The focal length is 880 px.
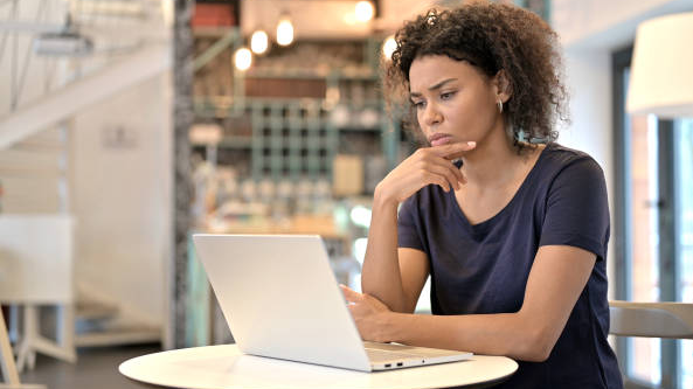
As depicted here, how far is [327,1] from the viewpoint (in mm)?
10754

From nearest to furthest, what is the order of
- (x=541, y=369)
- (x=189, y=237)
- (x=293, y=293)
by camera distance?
(x=293, y=293) < (x=541, y=369) < (x=189, y=237)

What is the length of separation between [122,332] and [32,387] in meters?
5.78

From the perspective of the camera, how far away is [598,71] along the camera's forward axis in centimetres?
551

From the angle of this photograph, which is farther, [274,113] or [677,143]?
[274,113]

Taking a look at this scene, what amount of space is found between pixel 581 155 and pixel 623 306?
0.39 meters

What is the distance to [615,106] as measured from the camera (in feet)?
18.0

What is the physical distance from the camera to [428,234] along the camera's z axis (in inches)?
75.0

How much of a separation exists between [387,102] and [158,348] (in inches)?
229

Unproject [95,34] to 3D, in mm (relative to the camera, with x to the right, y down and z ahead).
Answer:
(-2040, -1300, 7130)

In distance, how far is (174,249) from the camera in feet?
20.2

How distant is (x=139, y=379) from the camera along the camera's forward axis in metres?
1.30

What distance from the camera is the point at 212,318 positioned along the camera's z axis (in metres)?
6.52

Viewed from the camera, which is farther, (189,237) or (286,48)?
(286,48)

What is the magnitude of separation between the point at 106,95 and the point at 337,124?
3.47 metres

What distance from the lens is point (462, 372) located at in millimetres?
1338

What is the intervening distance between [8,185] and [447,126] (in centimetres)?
712

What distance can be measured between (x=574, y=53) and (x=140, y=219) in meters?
4.84

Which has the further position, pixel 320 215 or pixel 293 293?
pixel 320 215

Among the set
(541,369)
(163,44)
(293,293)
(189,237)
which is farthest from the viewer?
(163,44)

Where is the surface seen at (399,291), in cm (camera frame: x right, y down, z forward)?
(11, 20, 184)

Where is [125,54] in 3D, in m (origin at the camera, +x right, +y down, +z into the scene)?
(-2.00, -1.27, 7.95)

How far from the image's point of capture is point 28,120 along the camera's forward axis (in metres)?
7.10
